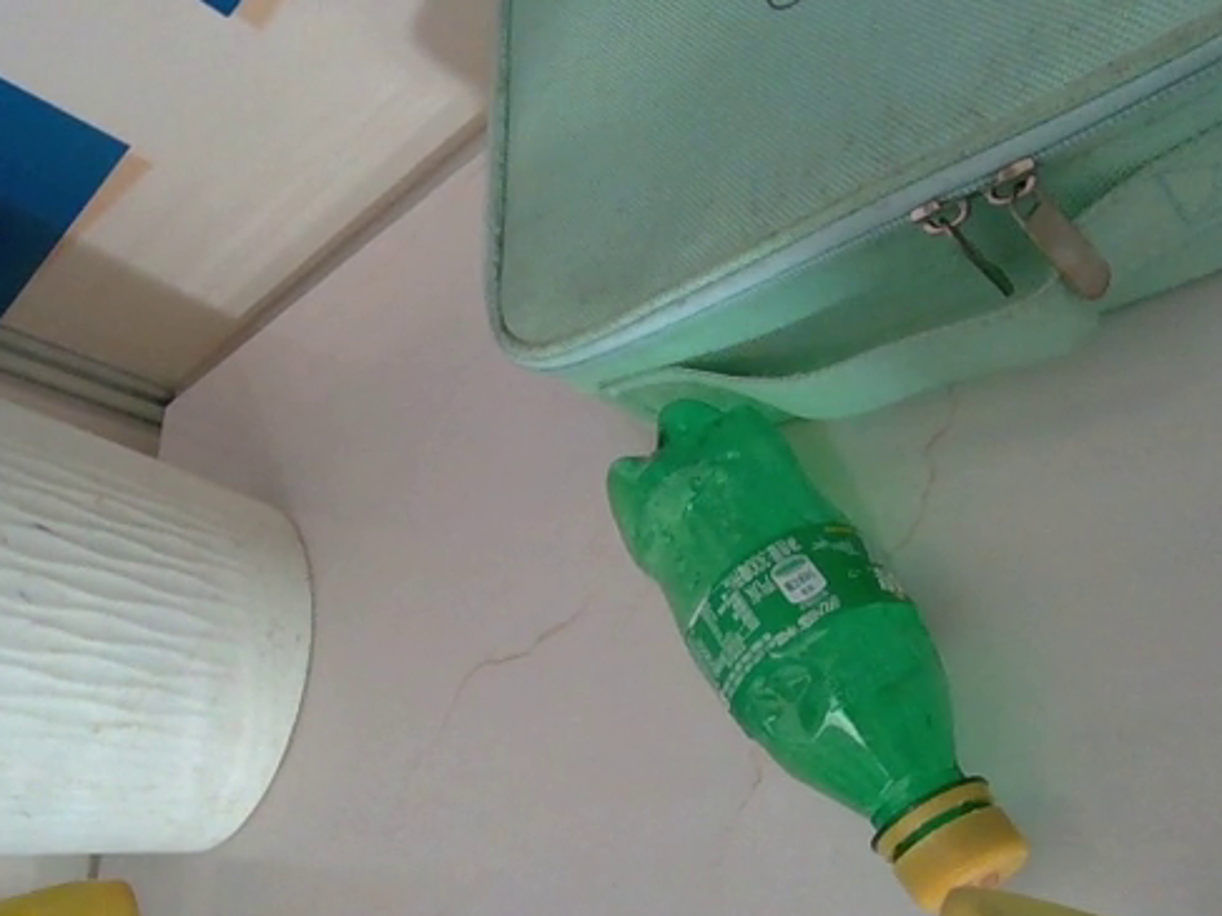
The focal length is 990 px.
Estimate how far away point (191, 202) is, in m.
0.64
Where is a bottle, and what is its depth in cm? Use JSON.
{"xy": [816, 651], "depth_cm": 25.0}
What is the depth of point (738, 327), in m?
0.28
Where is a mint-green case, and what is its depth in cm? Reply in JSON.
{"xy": [821, 199], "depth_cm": 24.1}
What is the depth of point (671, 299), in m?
0.27
